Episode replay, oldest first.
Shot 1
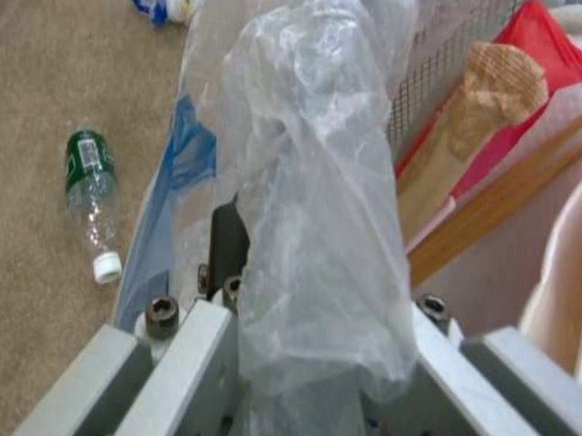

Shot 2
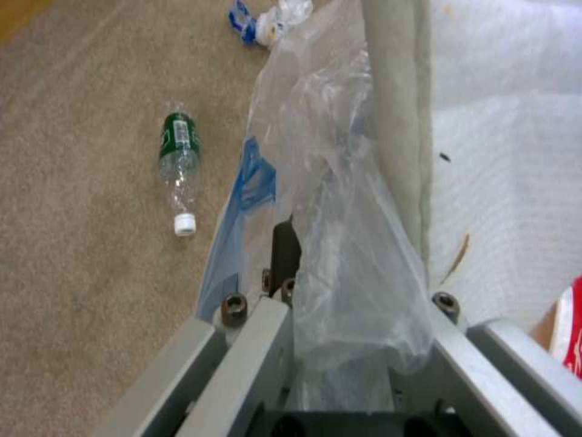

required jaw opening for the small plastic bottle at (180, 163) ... 2.0 inches
